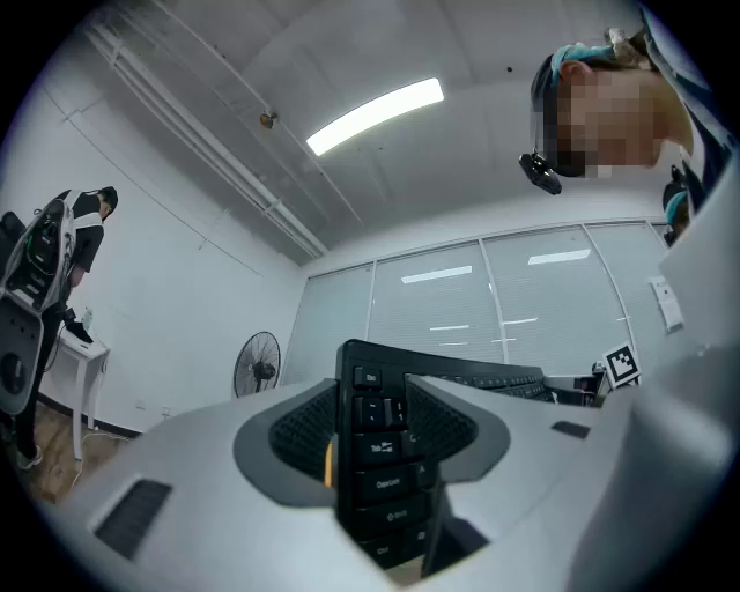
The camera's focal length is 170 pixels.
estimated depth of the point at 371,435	7.7 centimetres
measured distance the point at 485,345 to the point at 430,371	96.1 centimetres
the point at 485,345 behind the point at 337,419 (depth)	76.5 centimetres
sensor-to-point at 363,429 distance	7.8 centimetres
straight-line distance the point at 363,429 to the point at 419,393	3.5 centimetres
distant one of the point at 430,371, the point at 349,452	The point at 430,371
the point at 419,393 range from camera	8.1 centimetres
